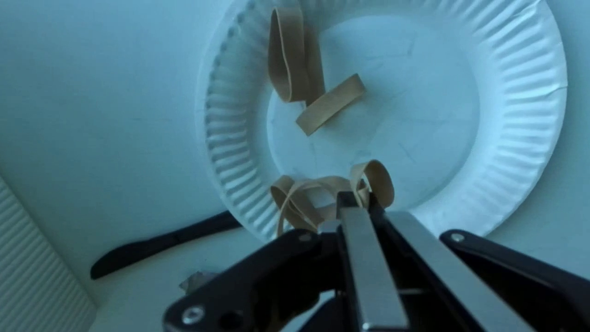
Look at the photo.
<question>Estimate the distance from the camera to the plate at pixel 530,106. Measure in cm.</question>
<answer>20.7 cm</answer>
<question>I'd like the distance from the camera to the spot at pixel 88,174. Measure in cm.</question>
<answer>25.6 cm</answer>
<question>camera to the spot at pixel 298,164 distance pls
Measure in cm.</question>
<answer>24.3 cm</answer>
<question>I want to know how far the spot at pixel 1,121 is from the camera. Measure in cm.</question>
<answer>24.0 cm</answer>
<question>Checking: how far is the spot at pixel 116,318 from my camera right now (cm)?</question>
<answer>32.7 cm</answer>
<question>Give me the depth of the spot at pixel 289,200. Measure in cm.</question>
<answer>24.1 cm</answer>
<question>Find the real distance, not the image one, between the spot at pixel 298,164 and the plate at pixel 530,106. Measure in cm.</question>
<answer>15.0 cm</answer>
